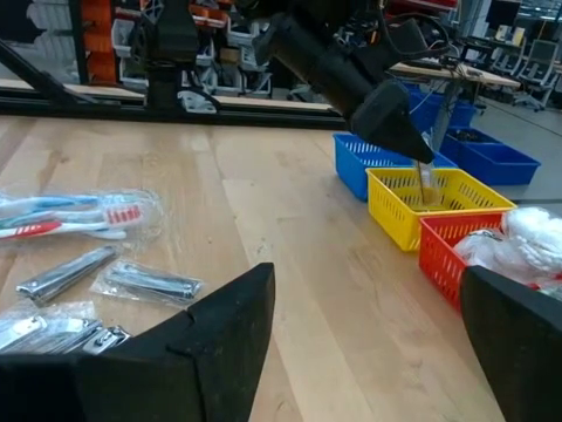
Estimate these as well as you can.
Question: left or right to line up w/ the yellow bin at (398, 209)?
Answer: right

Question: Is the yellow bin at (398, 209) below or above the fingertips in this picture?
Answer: above

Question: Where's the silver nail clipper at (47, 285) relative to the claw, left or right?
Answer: left

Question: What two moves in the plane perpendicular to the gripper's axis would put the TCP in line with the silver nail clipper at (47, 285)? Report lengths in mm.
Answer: left 219 / down 92

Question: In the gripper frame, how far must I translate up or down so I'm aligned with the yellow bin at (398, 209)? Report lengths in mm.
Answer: down 86

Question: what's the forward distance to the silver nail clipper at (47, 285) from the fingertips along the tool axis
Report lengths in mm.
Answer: 144

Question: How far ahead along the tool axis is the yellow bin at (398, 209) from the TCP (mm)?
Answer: 294

